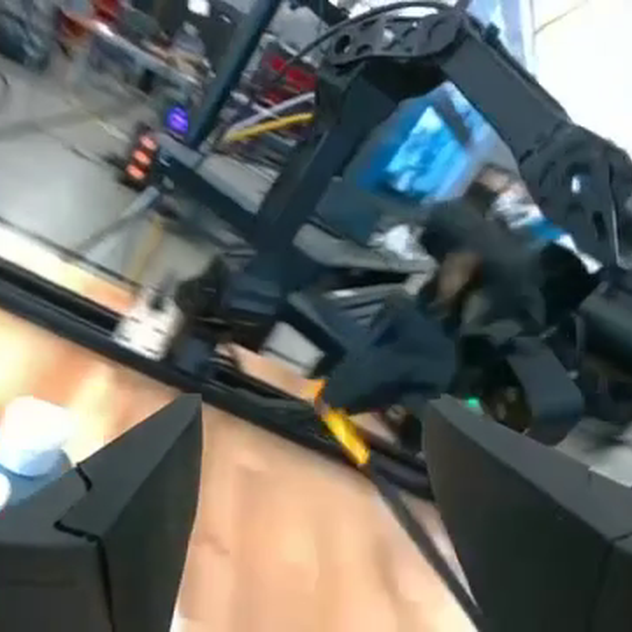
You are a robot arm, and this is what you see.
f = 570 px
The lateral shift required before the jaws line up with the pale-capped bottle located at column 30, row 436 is 11.0 centimetres left.
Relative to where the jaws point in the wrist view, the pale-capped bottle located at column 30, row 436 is 7.4 centimetres down.
